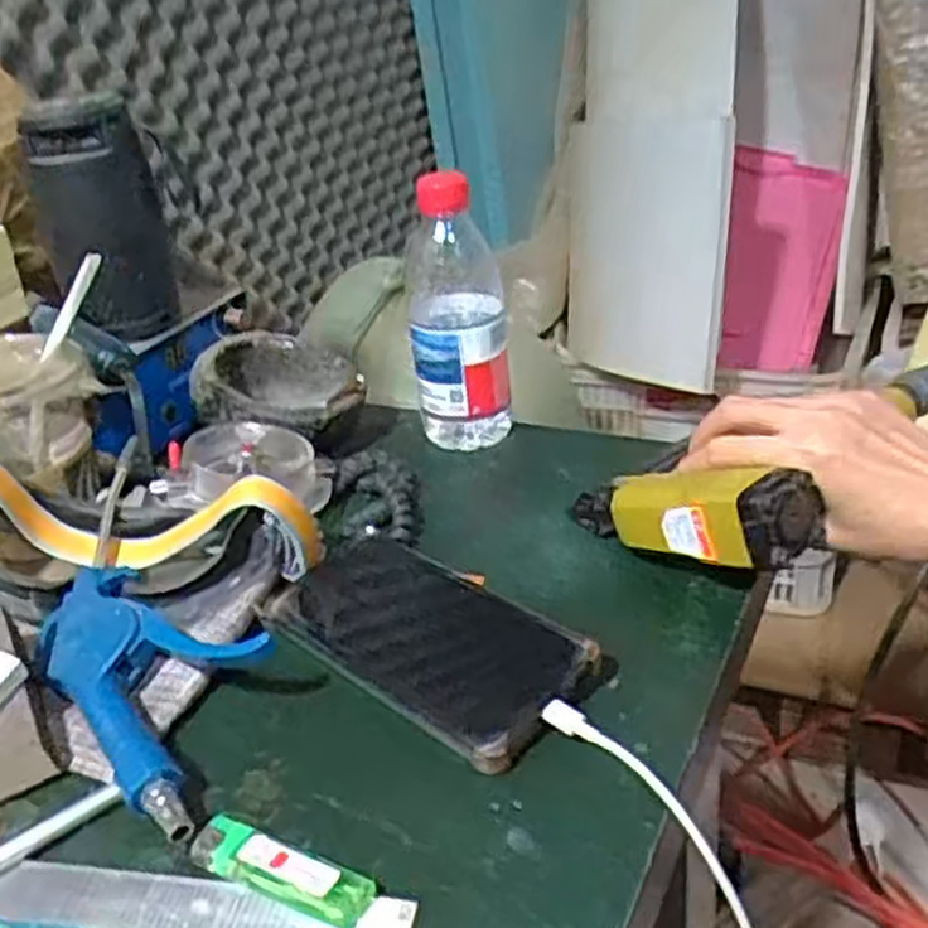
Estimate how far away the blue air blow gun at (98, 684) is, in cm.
46.1
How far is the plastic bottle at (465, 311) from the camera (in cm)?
63.8
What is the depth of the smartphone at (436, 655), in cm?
47.7
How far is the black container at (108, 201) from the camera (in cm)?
63.3
